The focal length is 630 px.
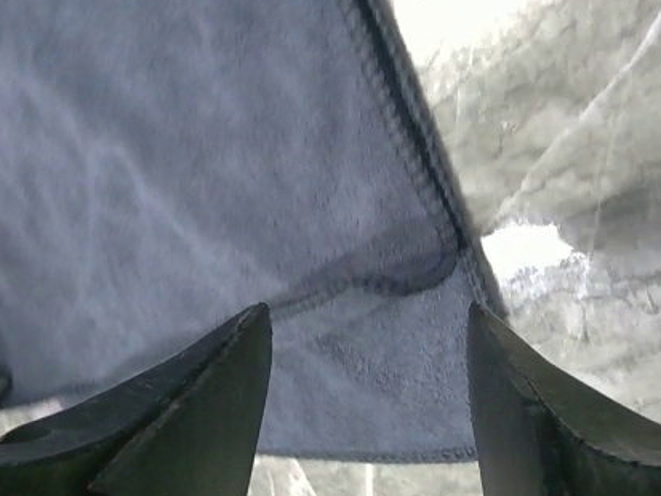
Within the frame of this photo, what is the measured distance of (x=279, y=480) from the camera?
281 millimetres

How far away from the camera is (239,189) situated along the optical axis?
0.223 meters

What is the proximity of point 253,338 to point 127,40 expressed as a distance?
0.147 metres

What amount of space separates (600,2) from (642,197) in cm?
4.7

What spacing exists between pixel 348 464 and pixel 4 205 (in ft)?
0.675

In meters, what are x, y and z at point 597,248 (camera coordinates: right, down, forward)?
(0.070, 0.000, 0.160)

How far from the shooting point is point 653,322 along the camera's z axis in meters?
0.158

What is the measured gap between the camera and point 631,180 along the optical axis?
148mm

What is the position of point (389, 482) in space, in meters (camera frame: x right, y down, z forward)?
(0.023, 0.090, 0.239)

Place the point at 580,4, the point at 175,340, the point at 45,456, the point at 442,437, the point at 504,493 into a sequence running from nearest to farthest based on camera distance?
the point at 45,456, the point at 504,493, the point at 580,4, the point at 442,437, the point at 175,340

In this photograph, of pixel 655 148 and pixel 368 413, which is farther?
pixel 368 413

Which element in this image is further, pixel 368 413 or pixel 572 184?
pixel 368 413

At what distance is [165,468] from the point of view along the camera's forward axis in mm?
84

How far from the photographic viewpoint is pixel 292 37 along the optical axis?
0.190 meters

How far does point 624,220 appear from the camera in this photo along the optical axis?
0.153 meters

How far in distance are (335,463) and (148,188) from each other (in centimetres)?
13.1

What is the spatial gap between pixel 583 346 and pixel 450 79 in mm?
83

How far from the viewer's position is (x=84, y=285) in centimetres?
29.4

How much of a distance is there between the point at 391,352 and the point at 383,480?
6.1 cm

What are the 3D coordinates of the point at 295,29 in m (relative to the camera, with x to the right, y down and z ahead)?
(-0.010, -0.065, 0.188)

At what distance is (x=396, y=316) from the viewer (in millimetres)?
206

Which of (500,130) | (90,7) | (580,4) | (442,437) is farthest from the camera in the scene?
(90,7)
